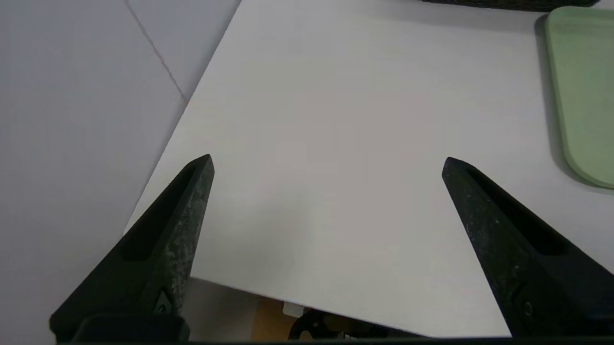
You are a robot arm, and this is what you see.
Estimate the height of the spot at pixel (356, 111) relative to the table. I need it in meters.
about 0.000 meters

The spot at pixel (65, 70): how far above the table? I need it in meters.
about 0.126 meters

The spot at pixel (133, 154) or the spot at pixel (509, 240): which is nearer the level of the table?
the spot at pixel (133, 154)

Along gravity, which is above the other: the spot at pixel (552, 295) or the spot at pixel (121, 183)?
the spot at pixel (552, 295)

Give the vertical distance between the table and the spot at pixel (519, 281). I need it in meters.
about 0.205 meters

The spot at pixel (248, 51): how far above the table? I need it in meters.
about 0.000 meters

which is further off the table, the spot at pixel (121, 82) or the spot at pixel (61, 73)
the spot at pixel (61, 73)

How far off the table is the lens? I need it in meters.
about 0.291 meters

